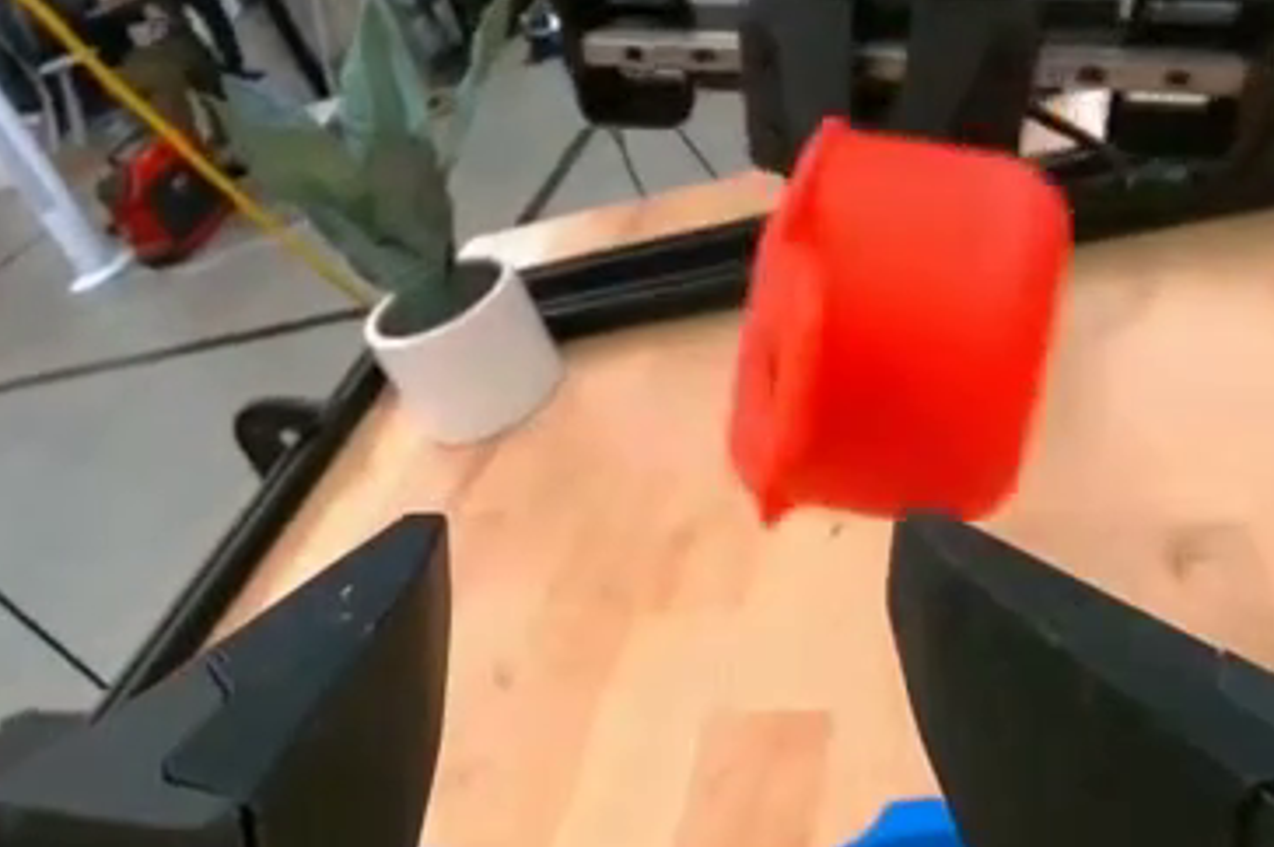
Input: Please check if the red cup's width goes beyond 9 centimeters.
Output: No.
